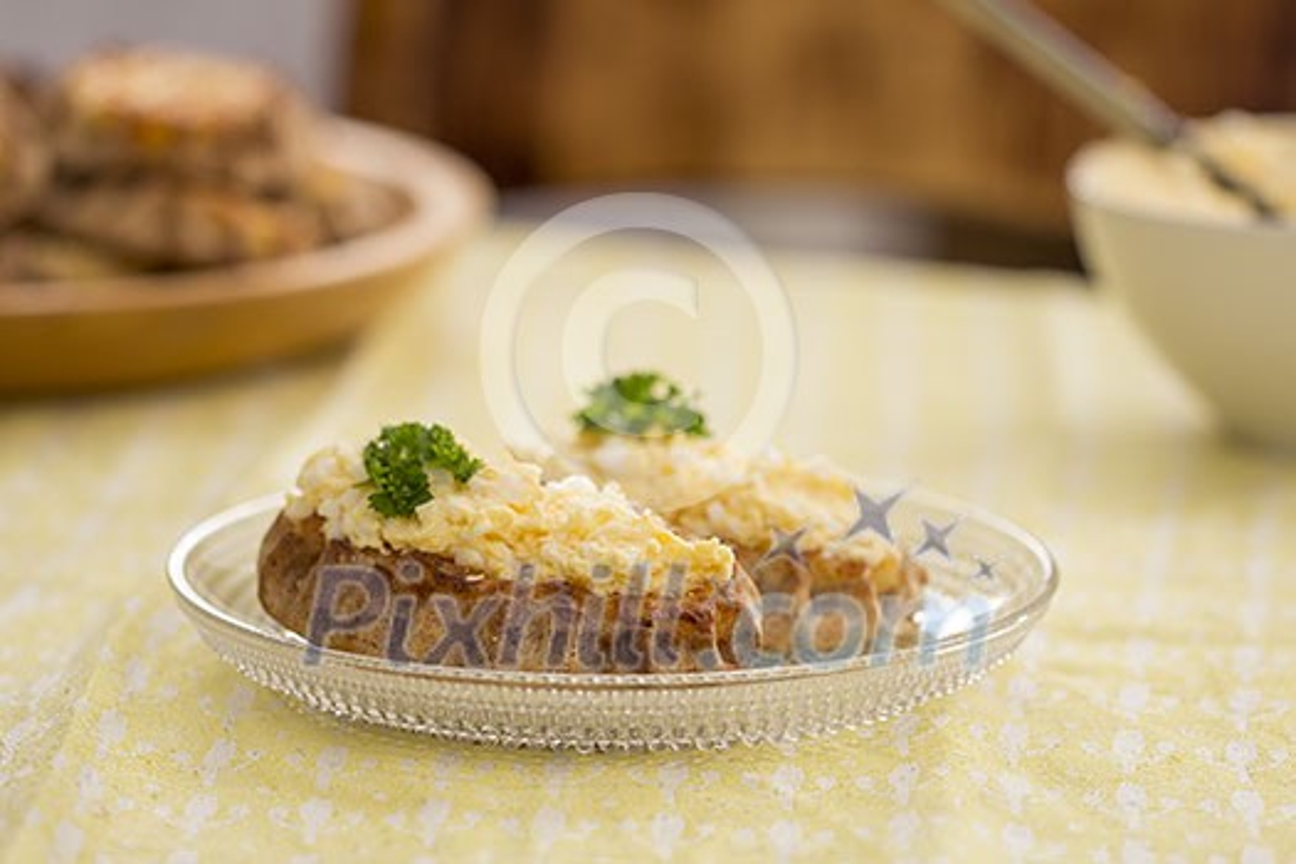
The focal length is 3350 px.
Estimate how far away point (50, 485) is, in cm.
86.2
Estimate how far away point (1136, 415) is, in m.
0.98
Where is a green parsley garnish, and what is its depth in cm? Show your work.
Location: (640, 408)
Opposite edges: (578, 411), (704, 418)
Apparent span = √((704 − 578)² + (418 − 411)²) = 126 px
Physical span ≈ 2.6 cm
Distance = focal length × physical span / apparent span = 3350 × 2.6 / 126 = 69.1 cm
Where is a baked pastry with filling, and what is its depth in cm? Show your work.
Location: (492, 569)
Opposite edges: (270, 529), (754, 613)
Apparent span = √((754 − 270)² + (613 − 529)²) = 491 px
Physical span ≈ 9.3 cm
Distance = focal length × physical span / apparent span = 3350 × 9.3 / 491 = 63.5 cm
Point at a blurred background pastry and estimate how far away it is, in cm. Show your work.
Location: (178, 119)
Opposite edges: (53, 104), (309, 134)
Apparent span = √((309 − 53)² + (134 − 104)²) = 258 px
Physical span ≈ 7.6 cm
Distance = focal length × physical span / apparent span = 3350 × 7.6 / 258 = 98.7 cm
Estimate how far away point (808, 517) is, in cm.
67.6
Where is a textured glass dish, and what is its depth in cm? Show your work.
Location: (635, 707)
Opposite edges: (220, 655), (1020, 640)
Apparent span = √((1020 − 220)² + (655 − 640)²) = 800 px
Physical span ≈ 15.1 cm
Distance = focal length × physical span / apparent span = 3350 × 15.1 / 800 = 63.2 cm
